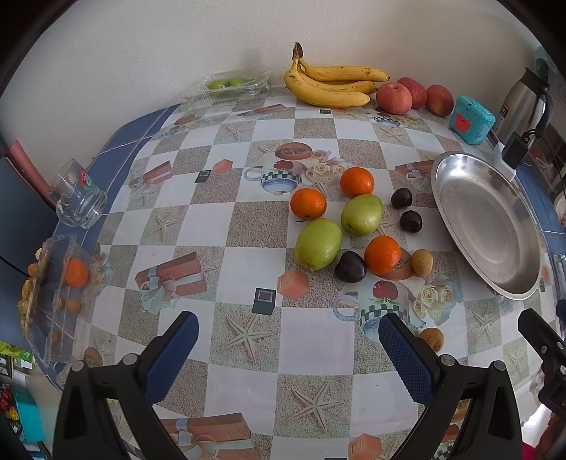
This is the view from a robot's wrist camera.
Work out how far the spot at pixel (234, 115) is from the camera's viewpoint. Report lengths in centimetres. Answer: It's 36.2 cm away.
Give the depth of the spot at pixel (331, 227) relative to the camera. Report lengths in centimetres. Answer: About 19.3 cm from the camera.
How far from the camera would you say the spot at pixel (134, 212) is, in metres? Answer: The depth is 0.273 m.
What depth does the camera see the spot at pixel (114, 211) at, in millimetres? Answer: Depth: 282 mm.
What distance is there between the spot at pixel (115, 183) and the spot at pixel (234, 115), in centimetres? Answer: Best guess: 27.5 cm.
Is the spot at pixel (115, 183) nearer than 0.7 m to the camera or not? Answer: yes
